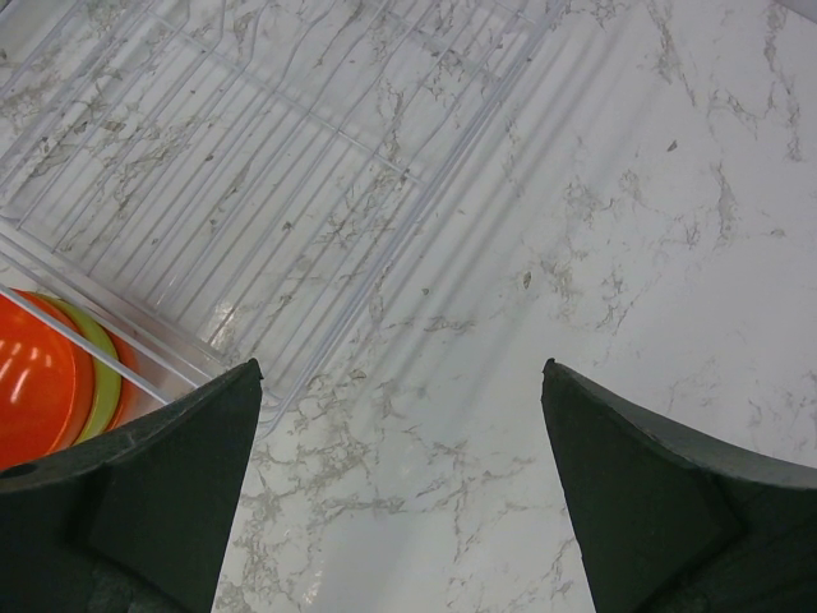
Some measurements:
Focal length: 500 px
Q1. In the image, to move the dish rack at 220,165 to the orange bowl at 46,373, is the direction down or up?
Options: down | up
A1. down

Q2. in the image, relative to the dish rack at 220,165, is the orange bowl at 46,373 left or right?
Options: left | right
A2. left

